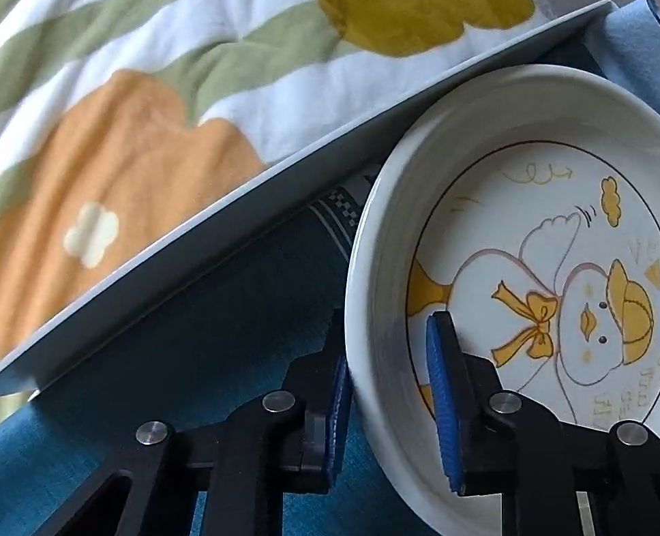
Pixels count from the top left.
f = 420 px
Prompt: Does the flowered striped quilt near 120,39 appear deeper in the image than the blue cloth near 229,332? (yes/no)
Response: Yes

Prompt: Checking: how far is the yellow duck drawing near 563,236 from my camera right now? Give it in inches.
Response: 5.2 in

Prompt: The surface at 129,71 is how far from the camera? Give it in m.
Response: 0.304 m

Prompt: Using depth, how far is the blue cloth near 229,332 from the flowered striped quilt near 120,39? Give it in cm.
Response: 33.7 cm

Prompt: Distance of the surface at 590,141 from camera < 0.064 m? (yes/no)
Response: No

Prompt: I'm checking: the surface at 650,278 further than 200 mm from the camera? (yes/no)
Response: No

